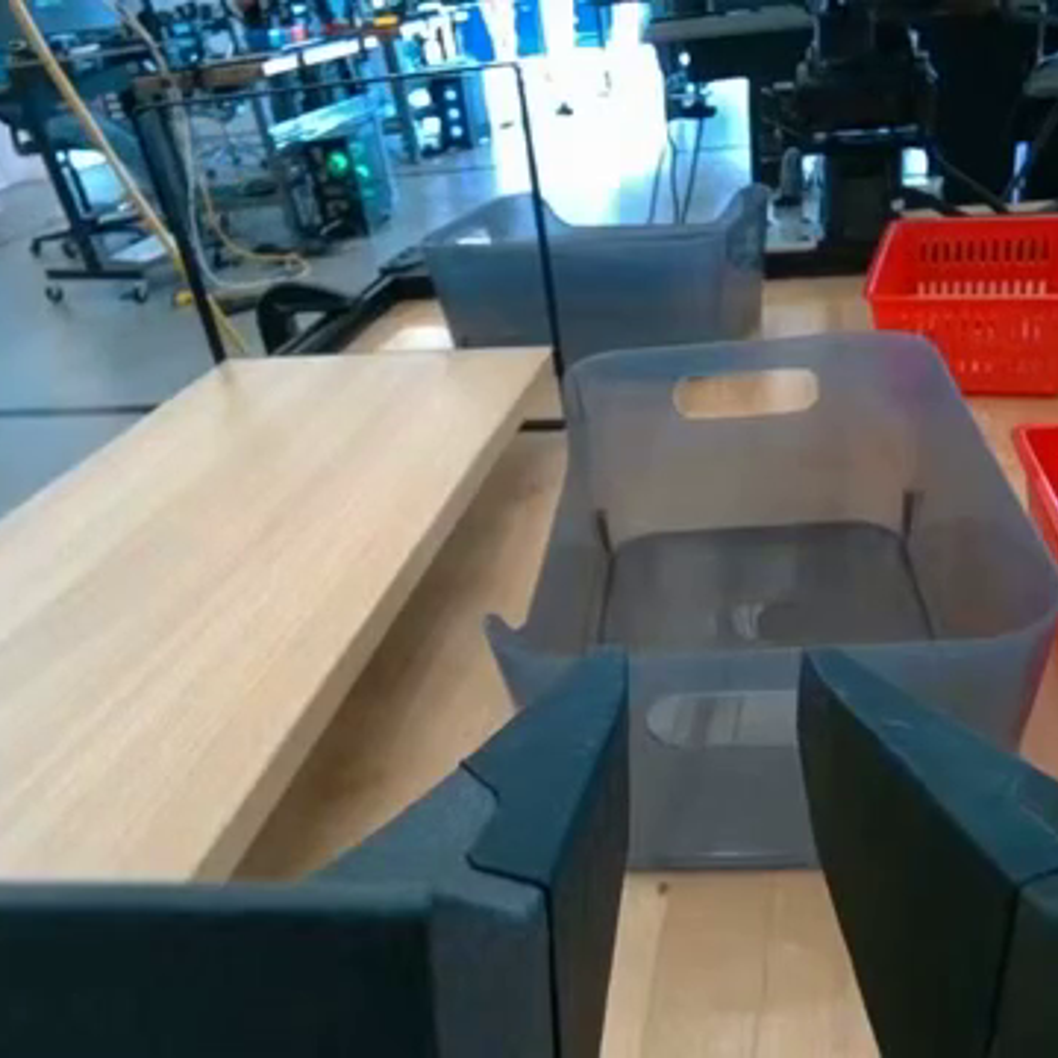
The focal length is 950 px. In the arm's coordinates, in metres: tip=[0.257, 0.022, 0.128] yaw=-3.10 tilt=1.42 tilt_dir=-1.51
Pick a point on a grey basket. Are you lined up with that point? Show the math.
Grey basket: pixel (812, 527)
Spot straight below the gripper: below the picture
Error right in the picture: about 0.054 m
Error up in the picture: about 0.280 m
Picture right, in the arm's axes = (cos(yaw), sin(yaw)) = (cos(-3.10), sin(-3.10)) = (-0.999, -0.042)
Picture up, in the arm's axes = (-sin(yaw), cos(yaw)) = (0.042, -0.999)
Move = error right * picture right + error up * picture up = 0.054 * (-0.999, -0.042) + 0.280 * (0.042, -0.999) = (-0.042, -0.282) m
Target = tip + move = (0.257, 0.022) + (-0.042, -0.282) = (0.215, -0.260) m
Distance to move = sqrt((-0.042)^2 + (-0.282)^2) = 0.285 m
Lined up (within 0.02 m)? 0.285 >= 0.02, so no
